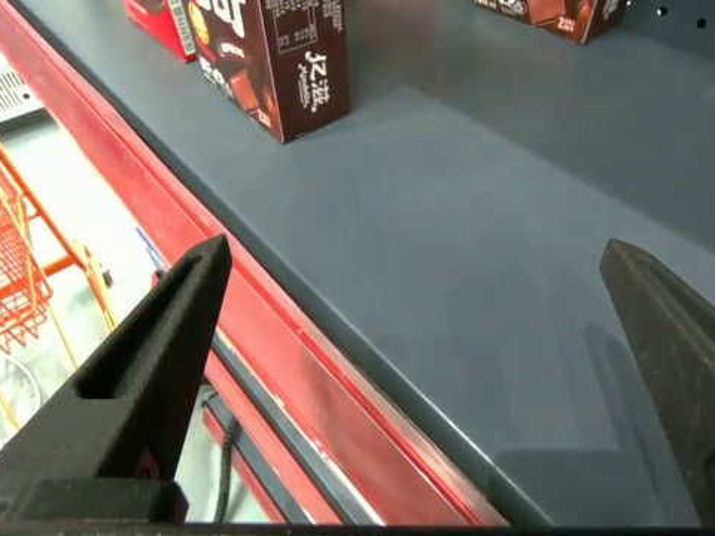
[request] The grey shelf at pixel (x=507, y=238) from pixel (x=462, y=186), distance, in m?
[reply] About 0.039 metres, straight-line.
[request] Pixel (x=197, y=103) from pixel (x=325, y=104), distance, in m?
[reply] About 0.081 metres, straight-line.
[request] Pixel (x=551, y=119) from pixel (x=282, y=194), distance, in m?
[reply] About 0.158 metres, straight-line.
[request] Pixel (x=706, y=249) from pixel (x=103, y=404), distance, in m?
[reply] About 0.233 metres, straight-line.
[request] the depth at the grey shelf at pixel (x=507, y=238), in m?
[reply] Looks like 0.210 metres.
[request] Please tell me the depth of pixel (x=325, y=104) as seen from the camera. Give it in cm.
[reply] That's 26.4 centimetres.
